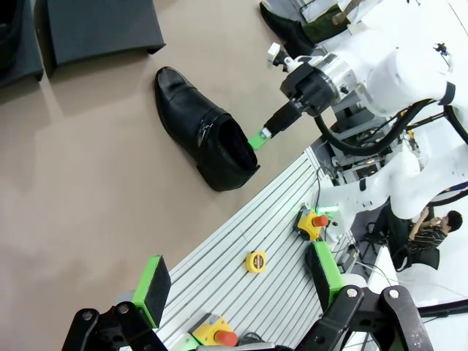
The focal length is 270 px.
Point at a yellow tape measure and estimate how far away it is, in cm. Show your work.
Position in the image: (255, 260)
Edges: (255, 251), (255, 273)
Apparent size = 273 - 251 = 22 px
True size ≈ 6.0 cm
Distance = focal length * true size / apparent size = 270 * 6.0 / 22 = 73.6 cm
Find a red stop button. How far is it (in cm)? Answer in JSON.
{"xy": [319, 220], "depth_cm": 81.8}
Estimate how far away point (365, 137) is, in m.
2.556
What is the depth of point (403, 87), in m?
0.369
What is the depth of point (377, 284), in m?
0.981
